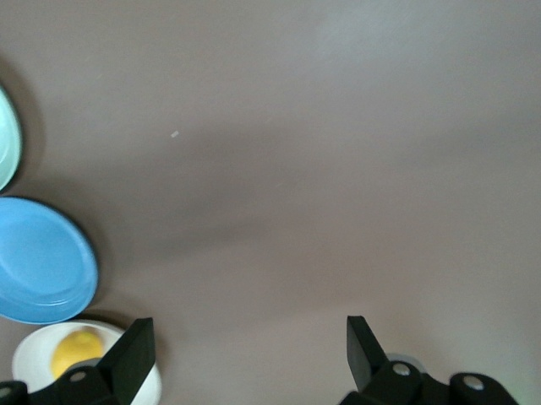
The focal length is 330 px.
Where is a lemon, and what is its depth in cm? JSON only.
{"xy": [76, 351], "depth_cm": 48.5}
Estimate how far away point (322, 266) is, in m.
0.47
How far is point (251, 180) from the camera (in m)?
0.43
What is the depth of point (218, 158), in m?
0.42
